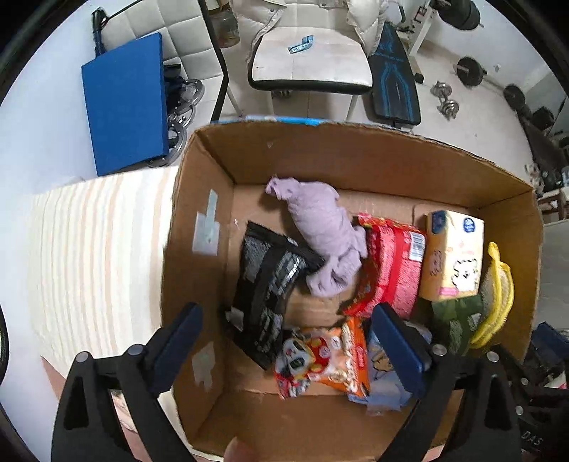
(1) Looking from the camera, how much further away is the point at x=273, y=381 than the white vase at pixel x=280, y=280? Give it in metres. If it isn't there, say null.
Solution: null
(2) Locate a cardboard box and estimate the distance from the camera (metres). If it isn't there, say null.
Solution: x=355, y=156, 0.156 metres
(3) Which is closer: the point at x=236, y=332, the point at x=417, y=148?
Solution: point at x=417, y=148
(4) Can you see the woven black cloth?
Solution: Nope.
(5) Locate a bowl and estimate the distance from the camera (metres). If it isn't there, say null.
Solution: null
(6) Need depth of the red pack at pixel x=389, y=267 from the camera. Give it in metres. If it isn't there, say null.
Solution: 0.182
